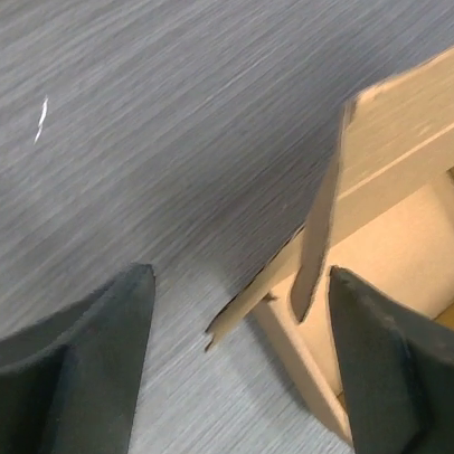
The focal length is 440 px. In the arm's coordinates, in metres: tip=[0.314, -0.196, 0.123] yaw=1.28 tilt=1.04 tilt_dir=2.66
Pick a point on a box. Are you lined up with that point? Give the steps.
Box: pixel (426, 207)
Going straight down, the gripper lands at: (185, 276)
Offset right in the picture ≈ 0.170 m
Offset up in the picture ≈ 0.049 m
Picture right, in the arm's axes = (cos(yaw), sin(yaw)) = (cos(1.28), sin(1.28)) = (0.287, 0.958)
Picture up, in the arm's axes = (-sin(yaw), cos(yaw)) = (-0.958, 0.287)
Move = offset right · picture right + offset up · picture up = 0.170 · (0.287, 0.958) + 0.049 · (-0.958, 0.287) = (0.002, 0.177) m
Target = tip + move = (0.314, -0.196) + (0.002, 0.177) = (0.316, -0.019) m
Length of the move = √(0.002² + 0.177²) = 0.177 m
Lined up (within 0.02 m)? 0.177 ≥ 0.02, so no
